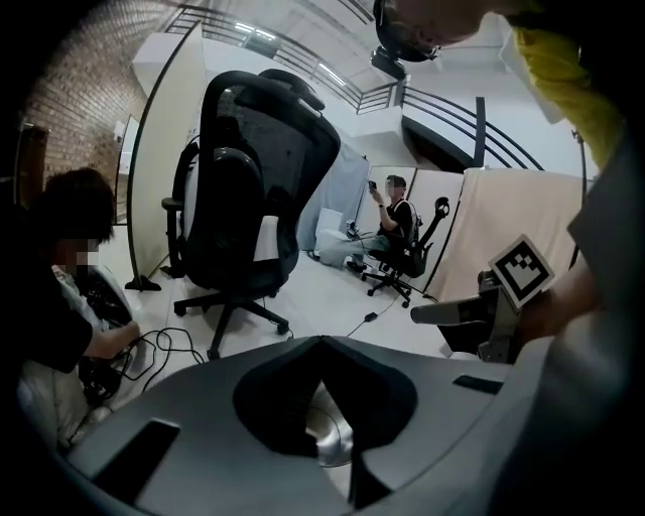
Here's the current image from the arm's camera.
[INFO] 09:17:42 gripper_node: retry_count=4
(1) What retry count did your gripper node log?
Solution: The logged retry count is 4.
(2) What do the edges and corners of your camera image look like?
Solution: Dark, with black corners
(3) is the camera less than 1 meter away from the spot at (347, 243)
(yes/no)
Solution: no
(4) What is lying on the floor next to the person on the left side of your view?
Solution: Black cables are lying on the floor next to that person.
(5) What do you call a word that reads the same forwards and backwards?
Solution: A palindrome
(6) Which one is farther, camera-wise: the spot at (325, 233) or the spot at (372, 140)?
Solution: the spot at (372, 140)
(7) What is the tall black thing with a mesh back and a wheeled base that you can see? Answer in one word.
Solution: Chair
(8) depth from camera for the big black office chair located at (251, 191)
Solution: 0.39 meters
